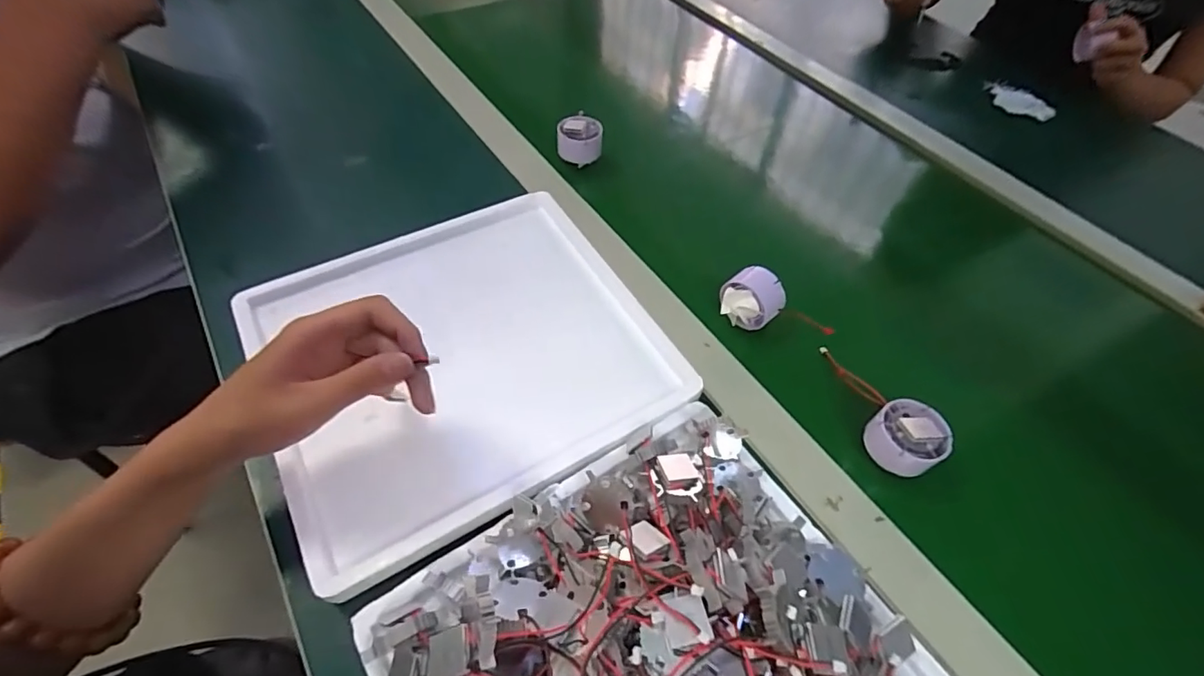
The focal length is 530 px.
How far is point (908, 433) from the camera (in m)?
0.347
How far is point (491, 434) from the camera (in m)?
0.391
